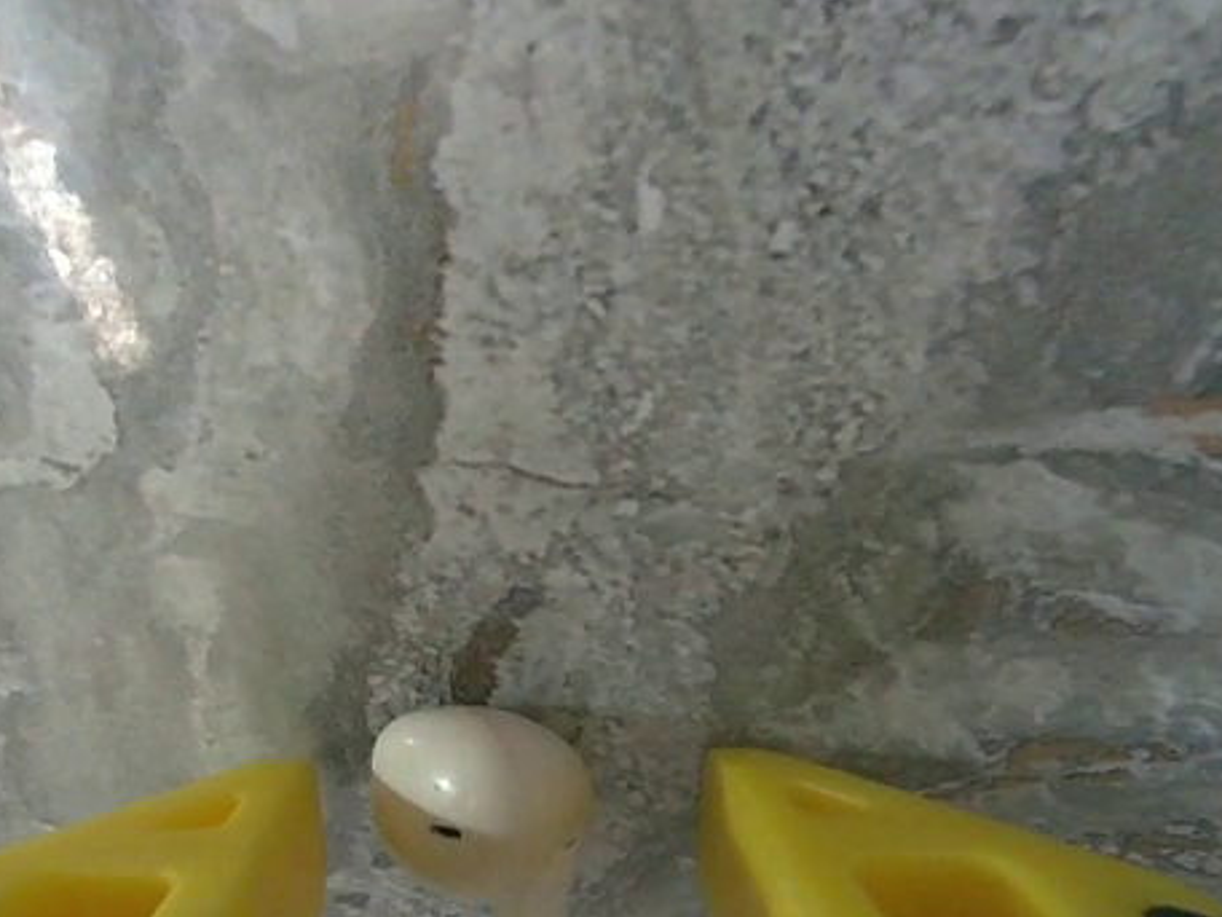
[request] Width of the earbud at x=483, y=800 please.
[reply] 0.7 inches.
[request] What depth does the camera see the earbud at x=483, y=800 at?
[reply] 3.3 inches.
